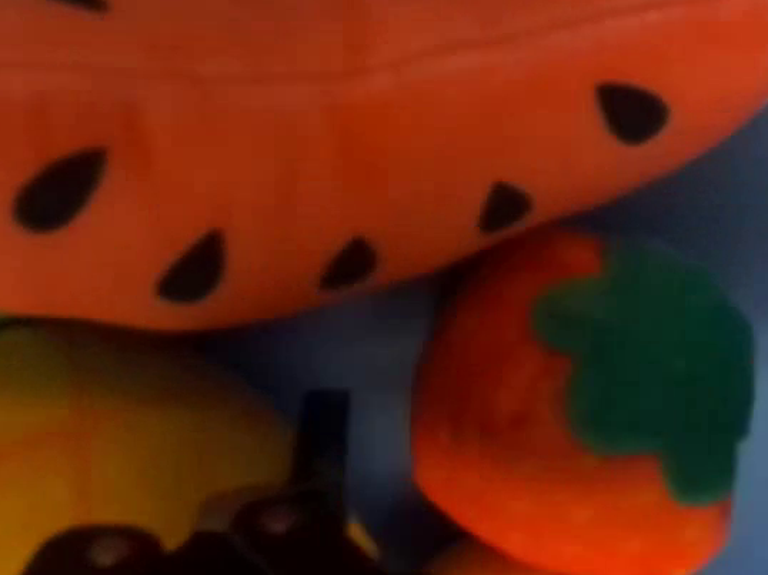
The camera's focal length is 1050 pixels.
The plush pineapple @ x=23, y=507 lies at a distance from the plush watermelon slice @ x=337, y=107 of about 6.9 centimetres.
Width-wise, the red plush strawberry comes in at 5.3 centimetres.
